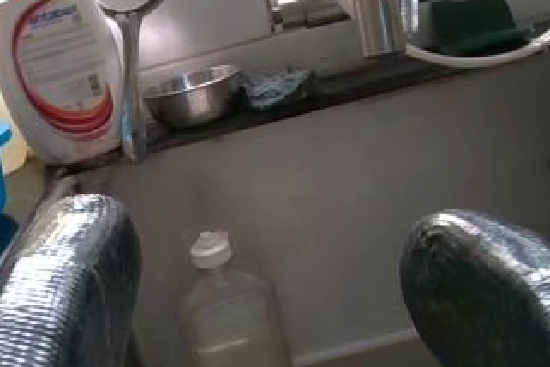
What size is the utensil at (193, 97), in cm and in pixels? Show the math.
Actual span ≈ 7.5 cm
Endpoints: (151, 112), (241, 82)
Apparent span = √((241 − 151)² + (112 − 82)²) = 95 px
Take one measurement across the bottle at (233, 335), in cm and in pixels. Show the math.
Actual span ≈ 7.2 cm
Endpoints: (191, 346), (280, 324)
Apparent span = √((280 − 191)² + (346 − 324)²) = 92 px
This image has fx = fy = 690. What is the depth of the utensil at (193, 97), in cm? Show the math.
Distance from the camera = focal length × actual span / apparent span = 690 × 7.5 / 95 = 54.5 cm
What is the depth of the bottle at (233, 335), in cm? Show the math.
Distance from the camera = focal length × actual span / apparent span = 690 × 7.2 / 92 = 54.0 cm
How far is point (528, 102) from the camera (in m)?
0.544
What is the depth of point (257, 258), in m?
0.576
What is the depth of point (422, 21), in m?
0.566
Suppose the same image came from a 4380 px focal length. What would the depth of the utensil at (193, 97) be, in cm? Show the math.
Distance from the camera = focal length × actual span / apparent span = 4380 × 7.5 / 95 = 345.8 cm
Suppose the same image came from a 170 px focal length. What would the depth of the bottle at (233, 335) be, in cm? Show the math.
Distance from the camera = focal length × actual span / apparent span = 170 × 7.2 / 92 = 13.3 cm
